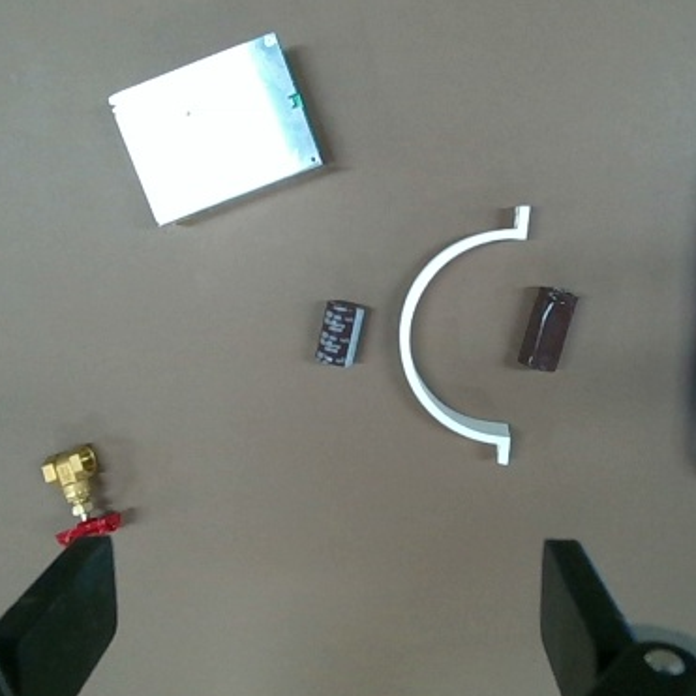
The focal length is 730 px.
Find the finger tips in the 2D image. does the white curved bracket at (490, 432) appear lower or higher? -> Higher
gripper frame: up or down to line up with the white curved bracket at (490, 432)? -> Down
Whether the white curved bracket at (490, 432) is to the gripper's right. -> Yes
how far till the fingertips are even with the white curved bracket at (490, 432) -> 398 mm
